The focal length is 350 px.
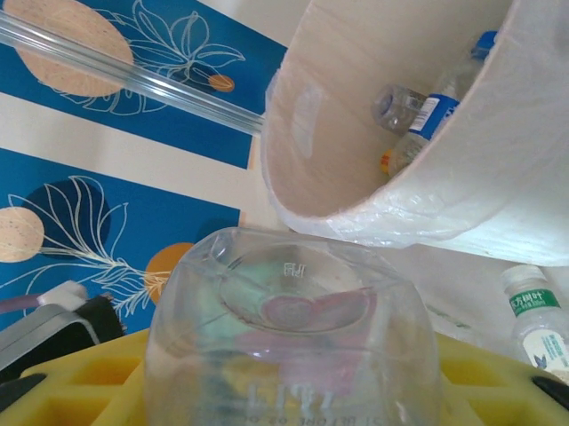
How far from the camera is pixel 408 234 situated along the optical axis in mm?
217

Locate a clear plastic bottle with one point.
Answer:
(294, 337)

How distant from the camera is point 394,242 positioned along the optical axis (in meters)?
0.24

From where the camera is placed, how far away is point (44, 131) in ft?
2.25

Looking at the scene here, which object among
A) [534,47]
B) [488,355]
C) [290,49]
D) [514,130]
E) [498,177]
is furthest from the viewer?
[290,49]

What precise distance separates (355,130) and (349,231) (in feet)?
0.69

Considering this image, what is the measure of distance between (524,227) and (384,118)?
0.20 meters

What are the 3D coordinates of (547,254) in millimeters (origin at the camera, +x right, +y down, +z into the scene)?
(237, 37, 310)

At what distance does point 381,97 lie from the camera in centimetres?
39.8

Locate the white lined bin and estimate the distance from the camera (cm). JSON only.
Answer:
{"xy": [461, 205], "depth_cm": 19.4}

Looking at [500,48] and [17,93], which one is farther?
[17,93]

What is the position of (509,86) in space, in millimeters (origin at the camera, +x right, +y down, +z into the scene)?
(98, -55, 149)

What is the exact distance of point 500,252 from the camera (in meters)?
0.30

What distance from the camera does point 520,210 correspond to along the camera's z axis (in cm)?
22.6

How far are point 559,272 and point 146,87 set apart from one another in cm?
81.1

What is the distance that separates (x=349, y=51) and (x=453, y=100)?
0.13 m

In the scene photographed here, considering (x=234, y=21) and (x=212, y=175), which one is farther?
(x=212, y=175)

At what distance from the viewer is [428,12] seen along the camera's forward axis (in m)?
0.35

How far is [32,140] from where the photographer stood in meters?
0.67
